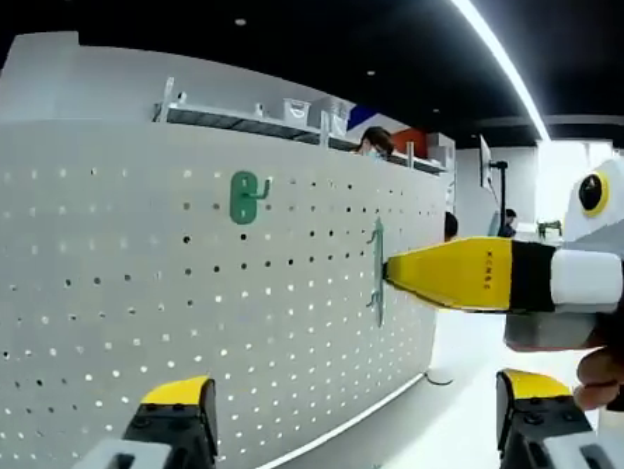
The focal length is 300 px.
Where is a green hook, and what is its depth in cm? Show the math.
Position in the image: (244, 195)
Edges: (235, 223), (254, 174)
Size in pixels = √((254 − 235)² + (223 − 174)²) = 53 px
Physical size ≈ 4.5 cm
Depth = focal length × physical size ÷ size in pixels = 300 × 4.5 ÷ 53 = 25.5 cm
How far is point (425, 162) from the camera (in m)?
3.918
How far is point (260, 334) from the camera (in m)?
0.264
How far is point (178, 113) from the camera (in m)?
1.768
